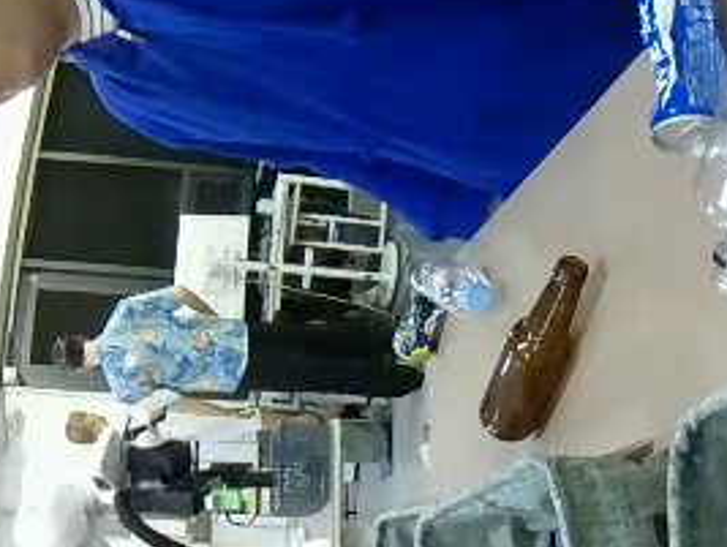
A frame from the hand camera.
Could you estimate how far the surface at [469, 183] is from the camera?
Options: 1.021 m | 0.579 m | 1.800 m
1.021 m
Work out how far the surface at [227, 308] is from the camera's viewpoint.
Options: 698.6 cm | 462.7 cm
462.7 cm
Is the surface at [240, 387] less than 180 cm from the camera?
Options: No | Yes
No
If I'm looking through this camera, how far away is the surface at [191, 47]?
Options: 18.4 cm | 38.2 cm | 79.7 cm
79.7 cm
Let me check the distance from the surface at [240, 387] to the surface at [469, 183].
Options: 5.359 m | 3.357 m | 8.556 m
3.357 m
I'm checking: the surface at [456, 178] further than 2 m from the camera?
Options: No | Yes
No
